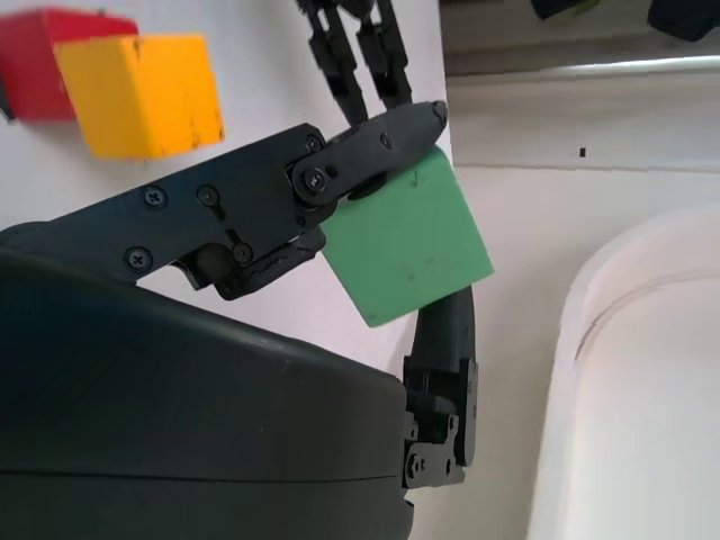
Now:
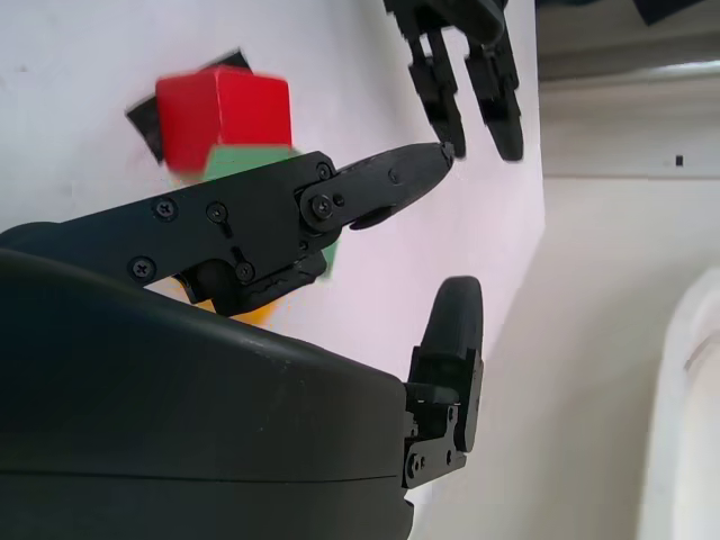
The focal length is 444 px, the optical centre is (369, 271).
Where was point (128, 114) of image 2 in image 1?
out of view
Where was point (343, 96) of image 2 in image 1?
[232, 66]
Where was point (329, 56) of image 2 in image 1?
[213, 24]
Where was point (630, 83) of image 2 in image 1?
[540, 79]
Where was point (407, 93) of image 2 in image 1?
[306, 68]
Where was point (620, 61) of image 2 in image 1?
[531, 58]
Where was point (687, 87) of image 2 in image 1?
[588, 85]
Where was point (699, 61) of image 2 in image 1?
[597, 62]
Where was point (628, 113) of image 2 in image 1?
[538, 107]
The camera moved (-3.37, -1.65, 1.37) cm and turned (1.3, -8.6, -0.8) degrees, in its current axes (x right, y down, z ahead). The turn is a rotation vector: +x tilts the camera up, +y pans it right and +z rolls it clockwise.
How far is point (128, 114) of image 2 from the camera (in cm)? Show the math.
In image 1: out of view, so can't triangulate
Estimated depth ≈ 21.7 cm
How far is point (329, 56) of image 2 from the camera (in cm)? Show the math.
In image 1: (213, 24)
Lens distortion: small
Corrected for the turn = (213, 24) rotated by (-1.3, 8.6, 0.8) degrees = (289, 45)
Shift in x = 289 - 329 = -40 px
Pixels from centre = 289 - 369 = -80 px
Depth = (focal length · move right - pixels from centre · move ahead) / shift = (444 · (-3.37) - (-80) · 1.37) / (-40) = (-1496.28 - (-109.6)) / (-40) = -1386.68 / (-40) = 34.7 cm
